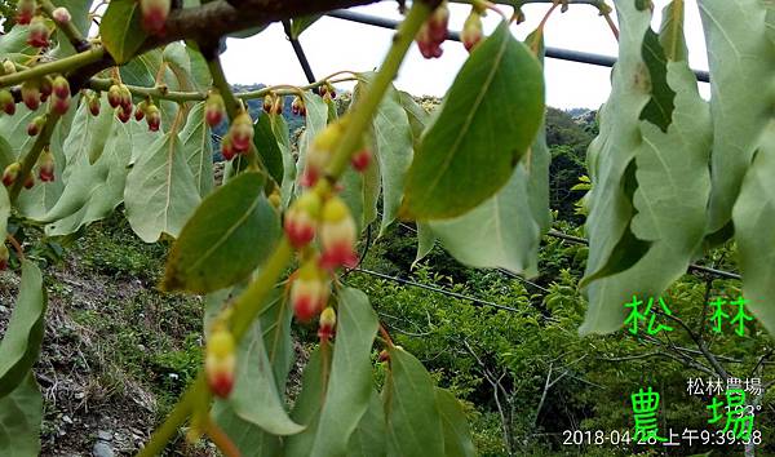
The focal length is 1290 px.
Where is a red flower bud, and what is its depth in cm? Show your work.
Location: (337, 235)
Endpoints: (335, 196), (340, 265)
Apparent size = √((340 − 335)² + (265 − 196)²) = 69 px
Physical size ≈ 1.3 cm
Depth = focal length × physical size / apparent size = 1290 × 1.3 / 69 = 24.3 cm
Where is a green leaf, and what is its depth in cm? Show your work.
Location: (660, 205)
Endpoints: (619, 327), (691, 71)
Apparent size = √((691 − 619)² + (327 − 71)²) = 266 px
Physical size ≈ 7.9 cm
Depth = focal length × physical size / apparent size = 1290 × 7.9 / 266 = 38.3 cm
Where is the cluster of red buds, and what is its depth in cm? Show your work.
Location: (319, 256)
Endpoints: (308, 320), (328, 196)
Apparent size = √((328 − 308)² + (320 − 196)²) = 126 px
Physical size ≈ 2.4 cm
Depth = focal length × physical size / apparent size = 1290 × 2.4 / 126 = 24.6 cm
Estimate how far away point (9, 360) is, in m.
0.464
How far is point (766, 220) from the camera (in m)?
0.355
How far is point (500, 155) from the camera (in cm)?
29.4
